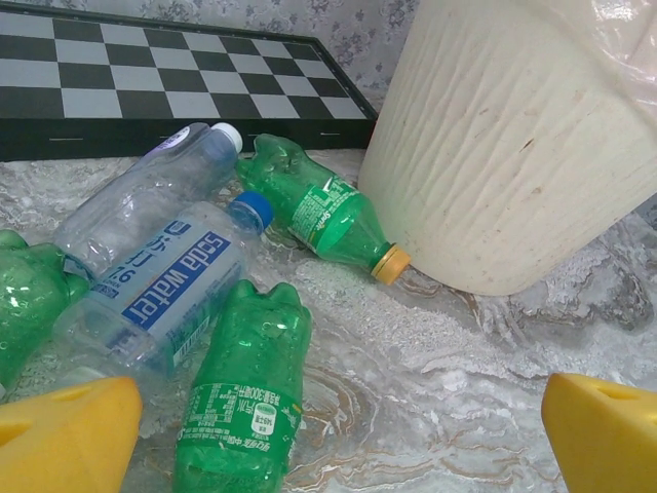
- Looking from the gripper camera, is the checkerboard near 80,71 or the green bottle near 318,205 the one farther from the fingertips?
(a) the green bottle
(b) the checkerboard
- (b)
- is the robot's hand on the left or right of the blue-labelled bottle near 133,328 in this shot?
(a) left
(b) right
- (b)
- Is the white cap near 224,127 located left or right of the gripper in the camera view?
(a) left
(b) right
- (a)
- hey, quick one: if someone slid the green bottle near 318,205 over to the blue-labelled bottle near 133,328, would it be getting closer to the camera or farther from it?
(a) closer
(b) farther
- (a)
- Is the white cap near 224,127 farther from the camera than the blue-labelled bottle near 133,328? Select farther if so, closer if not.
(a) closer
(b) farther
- (b)
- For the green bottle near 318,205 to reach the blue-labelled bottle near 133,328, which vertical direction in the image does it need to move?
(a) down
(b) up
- (a)
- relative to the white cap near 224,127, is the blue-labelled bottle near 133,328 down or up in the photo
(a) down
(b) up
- (a)
